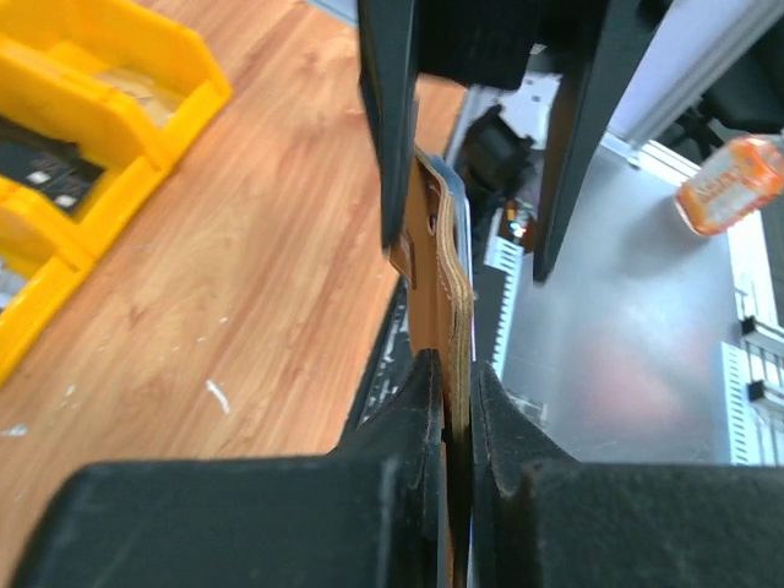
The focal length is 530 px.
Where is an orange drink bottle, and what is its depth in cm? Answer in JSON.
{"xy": [741, 178], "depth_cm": 76.4}
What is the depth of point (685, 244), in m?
0.837
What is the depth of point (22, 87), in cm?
44.3
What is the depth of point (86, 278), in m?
0.448
